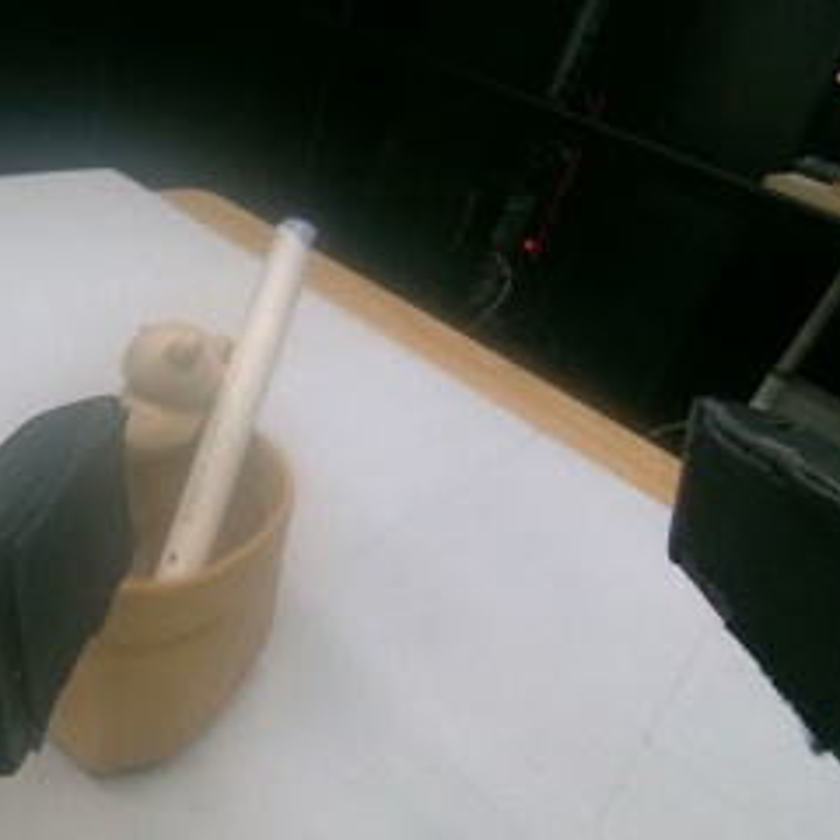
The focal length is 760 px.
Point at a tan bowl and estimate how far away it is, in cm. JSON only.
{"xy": [169, 656], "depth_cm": 17.8}
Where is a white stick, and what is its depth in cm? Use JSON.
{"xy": [278, 288], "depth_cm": 20.4}
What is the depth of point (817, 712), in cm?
7.4
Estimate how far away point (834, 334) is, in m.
1.415
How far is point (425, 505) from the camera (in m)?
0.339
